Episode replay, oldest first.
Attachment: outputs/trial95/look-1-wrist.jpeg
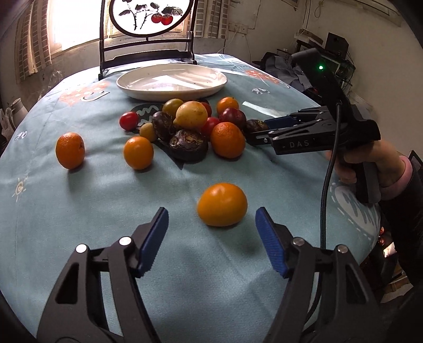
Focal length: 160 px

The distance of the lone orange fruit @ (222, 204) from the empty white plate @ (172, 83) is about 33.6 centimeters.
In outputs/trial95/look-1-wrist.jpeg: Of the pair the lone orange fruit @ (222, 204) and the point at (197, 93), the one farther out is the point at (197, 93).
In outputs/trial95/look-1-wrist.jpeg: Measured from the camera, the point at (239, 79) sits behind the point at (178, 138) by 23.5 centimeters.
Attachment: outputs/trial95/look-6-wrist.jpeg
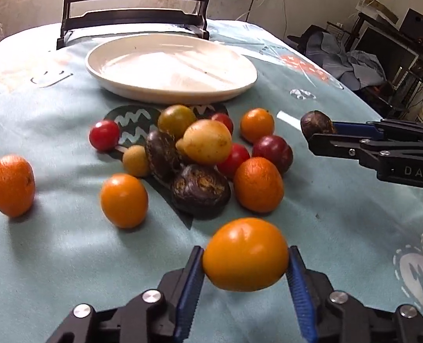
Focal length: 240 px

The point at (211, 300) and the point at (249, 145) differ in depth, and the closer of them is the point at (211, 300).
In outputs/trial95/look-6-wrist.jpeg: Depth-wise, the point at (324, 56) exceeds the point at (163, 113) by 82.3 centimeters.
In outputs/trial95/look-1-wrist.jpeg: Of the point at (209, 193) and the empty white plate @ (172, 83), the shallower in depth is the point at (209, 193).
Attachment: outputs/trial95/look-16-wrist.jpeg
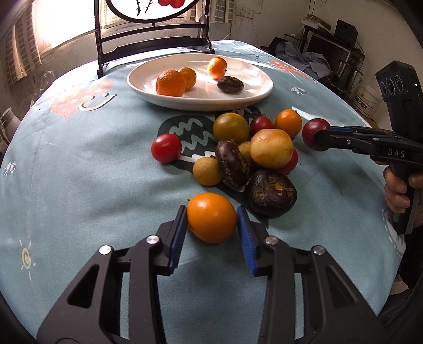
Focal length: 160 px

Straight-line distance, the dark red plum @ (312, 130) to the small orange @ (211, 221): 14.0 centimeters.
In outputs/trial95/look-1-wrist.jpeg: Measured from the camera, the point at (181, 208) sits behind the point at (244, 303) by 6.0 centimeters.
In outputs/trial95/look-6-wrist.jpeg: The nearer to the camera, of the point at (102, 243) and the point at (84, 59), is the point at (102, 243).
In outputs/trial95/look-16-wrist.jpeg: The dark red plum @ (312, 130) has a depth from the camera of 14.7 centimeters.
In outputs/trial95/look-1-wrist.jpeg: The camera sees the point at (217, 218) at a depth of 12.2 centimeters.
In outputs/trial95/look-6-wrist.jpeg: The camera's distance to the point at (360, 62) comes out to 105.6 centimeters.
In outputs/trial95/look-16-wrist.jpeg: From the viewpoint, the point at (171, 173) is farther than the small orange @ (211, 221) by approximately 5.2 centimeters.
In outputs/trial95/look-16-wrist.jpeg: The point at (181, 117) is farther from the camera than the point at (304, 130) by 3.0 centimeters.
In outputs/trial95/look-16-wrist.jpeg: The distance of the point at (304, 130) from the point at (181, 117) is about 14.6 centimeters.
